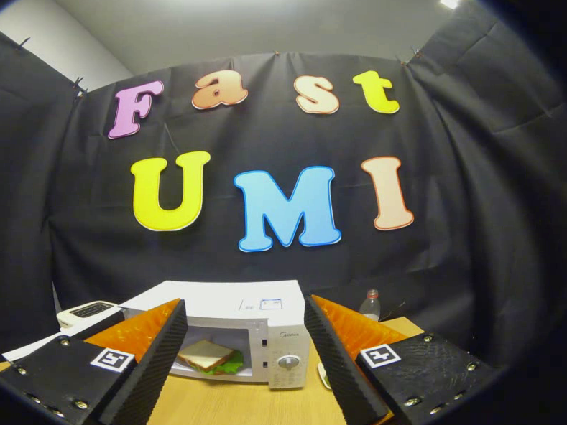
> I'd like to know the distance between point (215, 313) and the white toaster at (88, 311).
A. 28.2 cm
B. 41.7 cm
B
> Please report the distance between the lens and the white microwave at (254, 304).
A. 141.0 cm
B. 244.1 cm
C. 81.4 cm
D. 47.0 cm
D
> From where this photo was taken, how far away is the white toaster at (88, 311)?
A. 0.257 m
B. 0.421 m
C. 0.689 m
B
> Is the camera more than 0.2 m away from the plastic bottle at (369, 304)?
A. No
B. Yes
B
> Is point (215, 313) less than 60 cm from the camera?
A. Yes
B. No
A
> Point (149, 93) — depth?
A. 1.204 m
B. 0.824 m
B
